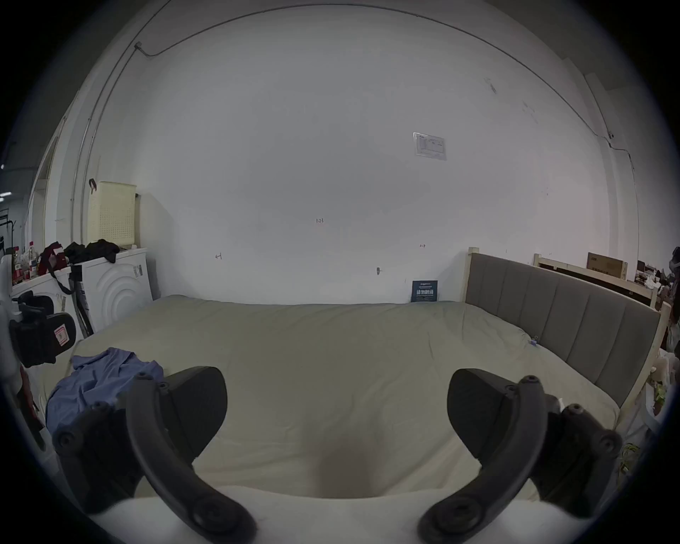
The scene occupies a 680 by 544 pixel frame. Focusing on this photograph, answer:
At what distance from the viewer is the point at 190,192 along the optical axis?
3.342 feet

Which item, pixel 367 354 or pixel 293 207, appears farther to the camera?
pixel 293 207

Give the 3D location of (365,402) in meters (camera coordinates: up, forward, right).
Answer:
(-0.319, 0.425, 0.061)

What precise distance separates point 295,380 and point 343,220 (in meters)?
0.851

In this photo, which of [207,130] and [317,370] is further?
[207,130]

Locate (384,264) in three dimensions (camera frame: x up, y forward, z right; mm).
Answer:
(48, 1157, 258)

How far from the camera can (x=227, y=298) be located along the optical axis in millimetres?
1156

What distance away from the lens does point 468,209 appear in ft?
3.629

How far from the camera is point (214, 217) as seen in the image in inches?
41.77

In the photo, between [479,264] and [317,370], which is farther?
[479,264]

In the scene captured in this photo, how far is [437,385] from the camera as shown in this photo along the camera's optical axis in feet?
1.510

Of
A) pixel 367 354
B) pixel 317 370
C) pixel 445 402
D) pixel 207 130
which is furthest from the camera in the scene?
pixel 207 130

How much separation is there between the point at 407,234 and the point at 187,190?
1448 millimetres

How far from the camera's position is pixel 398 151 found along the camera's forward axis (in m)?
1.026

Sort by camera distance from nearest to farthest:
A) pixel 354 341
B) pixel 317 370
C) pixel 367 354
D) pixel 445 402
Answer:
pixel 445 402, pixel 317 370, pixel 367 354, pixel 354 341

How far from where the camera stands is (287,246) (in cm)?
111.3

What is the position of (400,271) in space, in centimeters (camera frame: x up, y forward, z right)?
(0.5, 116.9, 35.7)

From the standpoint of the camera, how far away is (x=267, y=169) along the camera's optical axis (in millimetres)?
1022

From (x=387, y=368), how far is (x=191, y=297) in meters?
1.325

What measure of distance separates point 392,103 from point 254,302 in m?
1.532

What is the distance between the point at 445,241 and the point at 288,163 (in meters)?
1.056

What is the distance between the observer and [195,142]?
0.944 metres

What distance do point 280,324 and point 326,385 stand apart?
1.372 ft
